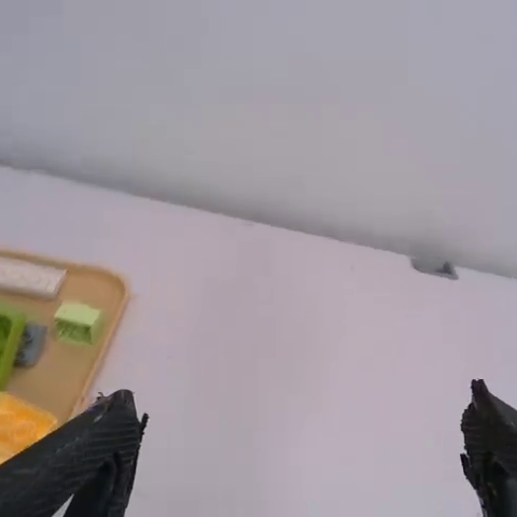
[request] Starting from the middle of the photo, should the arm slide right or left to avoid the green hollow block near (78, 320)? Return JSON.
[reply] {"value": "right"}
[request] After a top-bottom mirror of this image, would the green hollow block near (78, 320) sit in the right or left half? Return JSON.
[reply] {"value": "left"}
